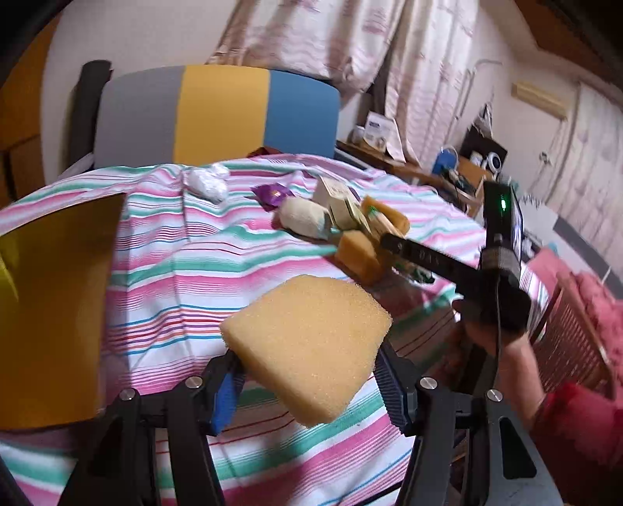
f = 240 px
Compared with the cream-coloured rolled sock, the yellow sponge is, in distance from the camera, closer.
The vertical direction in the picture that takes the cream-coloured rolled sock to the yellow sponge is down.
